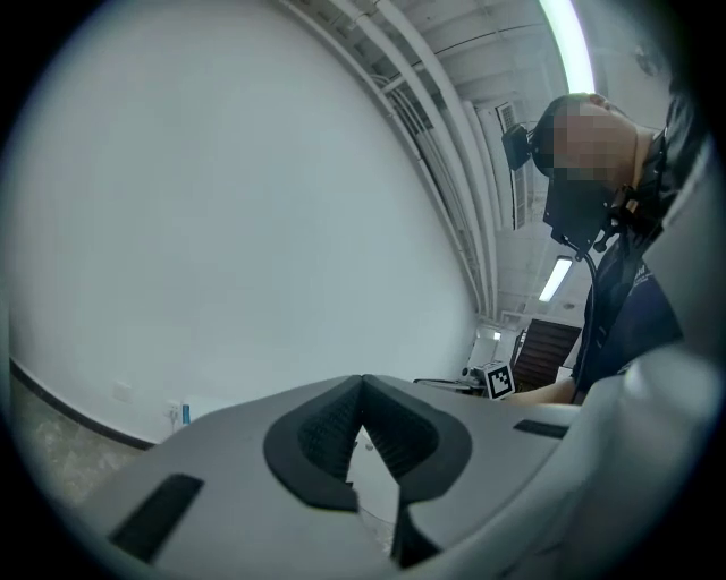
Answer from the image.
Q: How far is it from the spot at pixel (217, 250) over to the spot at pixel (427, 225)? [millimeters]
A: 1819
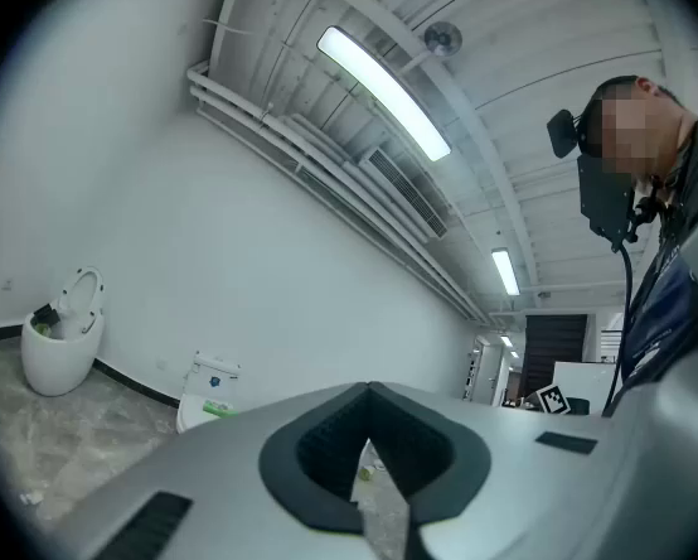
Q: How far is it from the spot at pixel (368, 281) over to the spot at pixel (473, 333)? [millimeters]
A: 4063
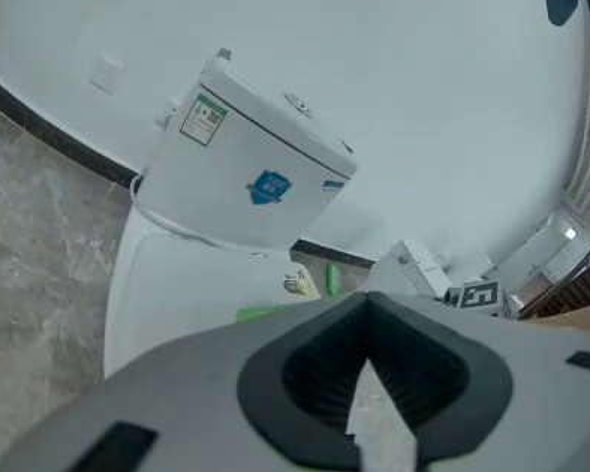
Q: How far is it from the spot at pixel (512, 215) over to the spot at pixel (565, 265)? [millimeters]
A: 3776
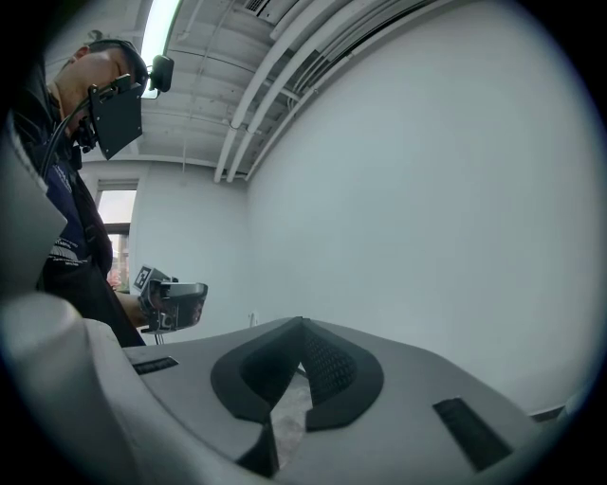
Q: How far is it from the spot at pixel (254, 292) over to the spot at pixel (329, 316)? [millimeters]
A: 1349
